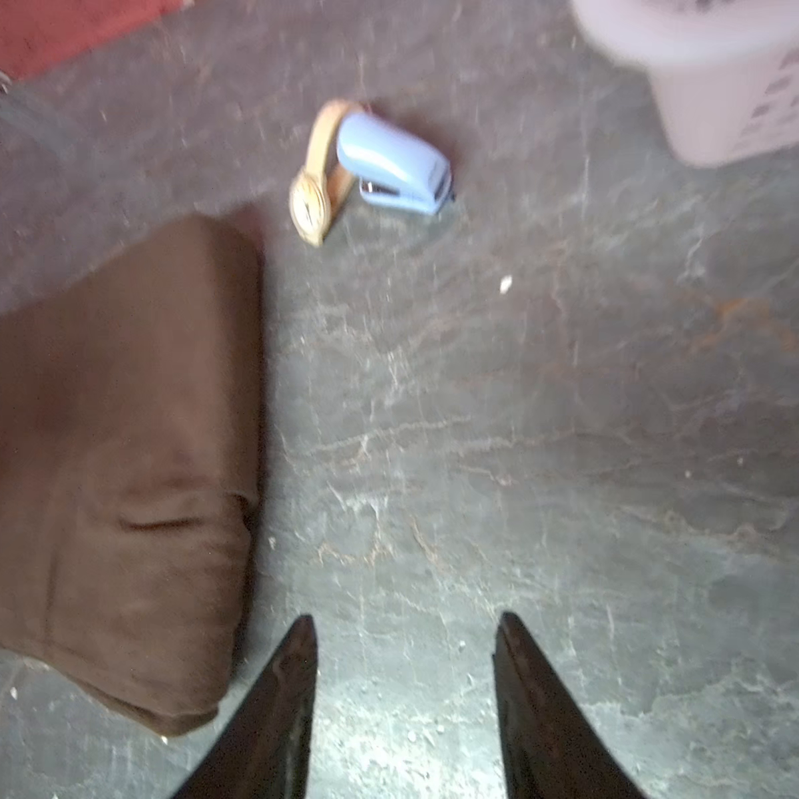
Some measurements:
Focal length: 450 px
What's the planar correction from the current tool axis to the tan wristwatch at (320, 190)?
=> 4.2 centimeters left, 6.6 centimeters up
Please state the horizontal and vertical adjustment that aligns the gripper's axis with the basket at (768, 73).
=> 10.8 centimeters right, 10.5 centimeters up
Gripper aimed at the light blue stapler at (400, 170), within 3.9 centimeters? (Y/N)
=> N
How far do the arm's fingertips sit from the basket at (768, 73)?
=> 17.5 centimeters
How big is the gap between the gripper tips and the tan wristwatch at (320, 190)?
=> 23.6 centimeters
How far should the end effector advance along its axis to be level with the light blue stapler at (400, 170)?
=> 19.0 centimeters
